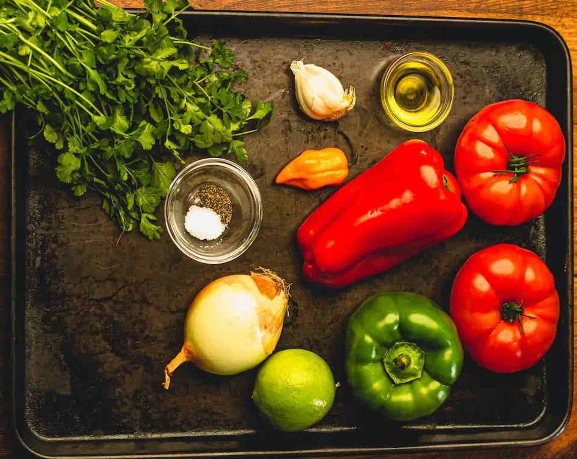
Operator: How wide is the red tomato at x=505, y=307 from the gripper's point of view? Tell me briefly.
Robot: Looks like 3.0 inches.
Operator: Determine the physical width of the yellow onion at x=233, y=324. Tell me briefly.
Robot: About 2.6 inches across.
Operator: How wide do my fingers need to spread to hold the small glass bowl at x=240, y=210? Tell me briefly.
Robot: Maybe 2.8 inches.
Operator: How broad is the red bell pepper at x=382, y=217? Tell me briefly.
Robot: Something like 2.6 inches.
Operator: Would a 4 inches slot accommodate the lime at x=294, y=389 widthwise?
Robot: yes
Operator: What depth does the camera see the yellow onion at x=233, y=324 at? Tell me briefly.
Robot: 24.5 inches, roughly.
